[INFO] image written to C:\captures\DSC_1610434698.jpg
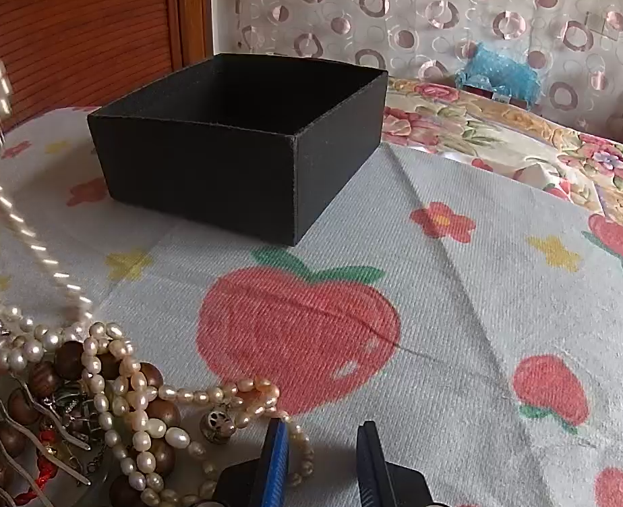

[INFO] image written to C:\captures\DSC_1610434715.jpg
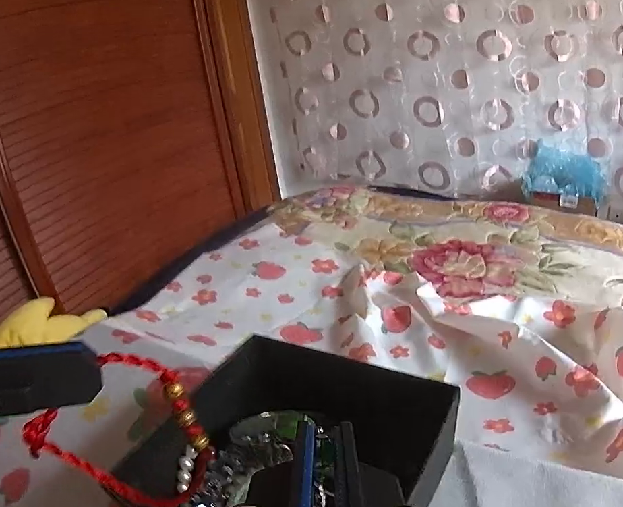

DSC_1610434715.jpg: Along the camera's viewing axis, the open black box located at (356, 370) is 0.204 m out.
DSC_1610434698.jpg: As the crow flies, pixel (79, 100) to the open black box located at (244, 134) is 1.026 m.
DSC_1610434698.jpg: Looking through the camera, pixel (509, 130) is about 1.054 m away.
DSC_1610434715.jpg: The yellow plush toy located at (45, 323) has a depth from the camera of 0.561 m.
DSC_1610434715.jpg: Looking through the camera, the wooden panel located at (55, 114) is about 0.767 m away.
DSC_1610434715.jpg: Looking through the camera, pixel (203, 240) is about 1.176 m away.
